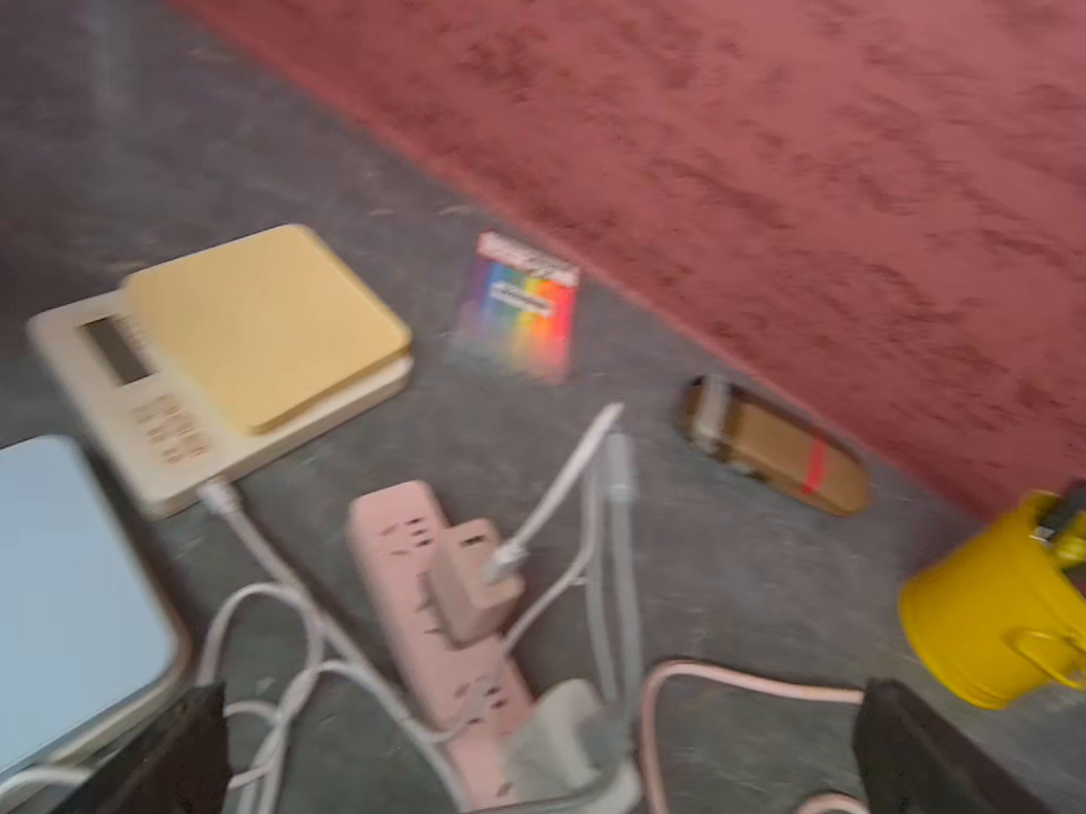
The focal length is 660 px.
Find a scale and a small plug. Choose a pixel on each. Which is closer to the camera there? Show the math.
Scale: at (239, 348), depth: about 38.3 cm
Small plug: at (472, 598), depth: about 29.8 cm
Depths: 29.8 < 38.3
Closer to the camera: small plug
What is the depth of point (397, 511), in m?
0.360
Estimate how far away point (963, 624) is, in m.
0.442
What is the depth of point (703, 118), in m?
0.538
